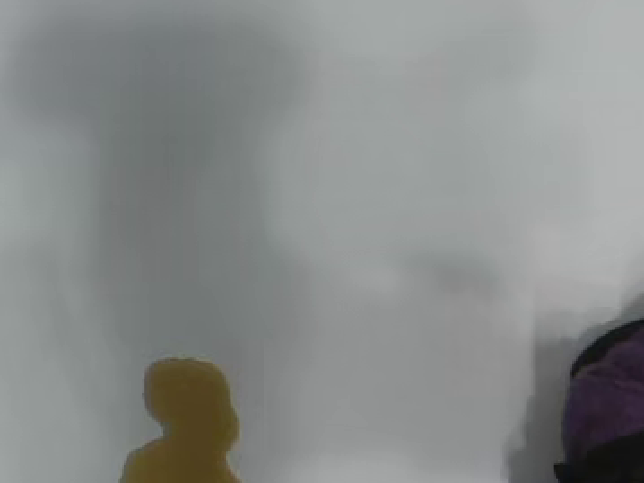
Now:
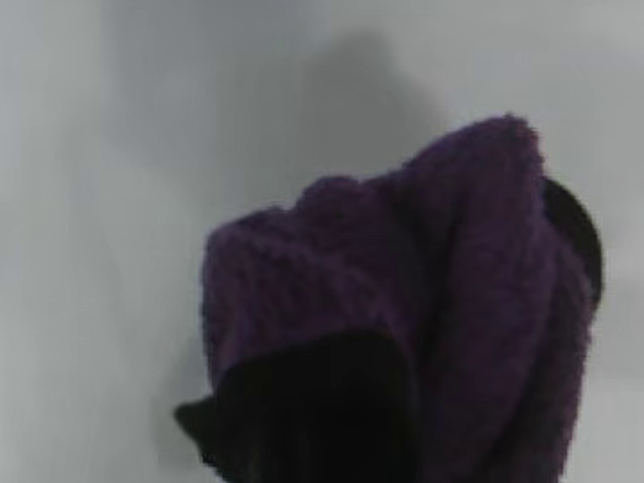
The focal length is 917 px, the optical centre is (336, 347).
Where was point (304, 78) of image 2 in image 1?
[65, 247]
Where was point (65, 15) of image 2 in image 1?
out of view
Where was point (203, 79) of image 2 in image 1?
out of view
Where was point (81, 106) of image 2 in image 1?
out of view
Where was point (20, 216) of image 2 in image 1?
out of view
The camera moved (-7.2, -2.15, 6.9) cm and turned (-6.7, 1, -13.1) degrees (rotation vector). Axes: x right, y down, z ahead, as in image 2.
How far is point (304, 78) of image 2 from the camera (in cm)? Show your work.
Same point in image 1: (65, 247)
Lens distortion: small
With the camera's turn undone = (65, 247) rotated by (6.7, -1, 13.1) degrees = (84, 74)
Parallax in x = 84 − 304 = -220 px
Pixels from centre = 84 − 336 = -252 px
Depth = (focal length × move right − pixels from centre × move ahead) / parallax = (917 × (-7.2) − (-252) × 6.9) / (-220) = (-6602.4 − (-1738.8)) / (-220) = -4863.6 / (-220) = 22.1 cm
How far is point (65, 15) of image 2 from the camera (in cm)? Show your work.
Same point in image 1: out of view, so can't triangulate
Depth ≈ 24.4 cm
